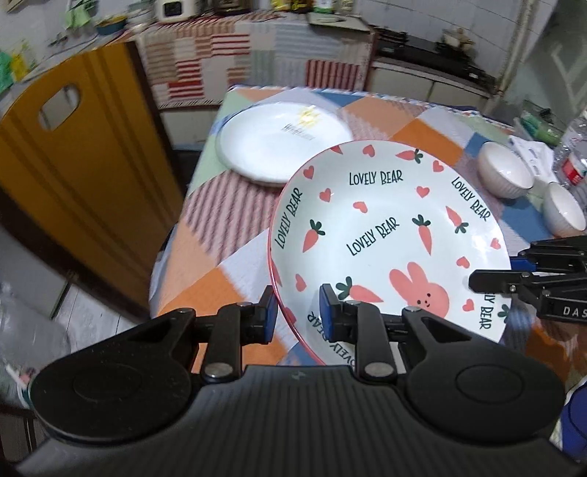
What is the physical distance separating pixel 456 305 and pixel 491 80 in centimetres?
155.5

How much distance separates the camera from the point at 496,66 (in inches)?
43.35

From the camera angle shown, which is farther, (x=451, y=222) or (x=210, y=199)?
(x=210, y=199)

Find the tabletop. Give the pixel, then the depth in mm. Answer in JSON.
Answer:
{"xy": [206, 286], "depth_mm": 281}

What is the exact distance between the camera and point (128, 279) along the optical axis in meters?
0.460

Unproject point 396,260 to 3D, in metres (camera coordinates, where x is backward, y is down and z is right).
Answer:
(-0.194, 0.025, 0.075)

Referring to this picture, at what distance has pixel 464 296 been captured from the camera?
18.2 centimetres

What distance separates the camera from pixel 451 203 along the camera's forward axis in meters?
0.213

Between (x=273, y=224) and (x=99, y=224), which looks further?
(x=99, y=224)

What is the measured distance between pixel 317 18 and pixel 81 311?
1.733m

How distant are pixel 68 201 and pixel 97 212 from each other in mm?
74

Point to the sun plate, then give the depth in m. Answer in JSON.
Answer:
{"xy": [284, 141], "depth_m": 0.427}

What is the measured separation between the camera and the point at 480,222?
0.201 meters

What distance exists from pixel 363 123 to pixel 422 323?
0.469m

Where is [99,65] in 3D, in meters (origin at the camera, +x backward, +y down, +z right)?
(-0.322, -0.284, -0.345)

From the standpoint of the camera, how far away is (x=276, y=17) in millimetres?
1035

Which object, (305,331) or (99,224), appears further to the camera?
(99,224)

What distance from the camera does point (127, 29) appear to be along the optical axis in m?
1.037

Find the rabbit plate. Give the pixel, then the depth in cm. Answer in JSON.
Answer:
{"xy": [389, 235], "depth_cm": 20.3}

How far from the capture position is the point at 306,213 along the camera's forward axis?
0.191m
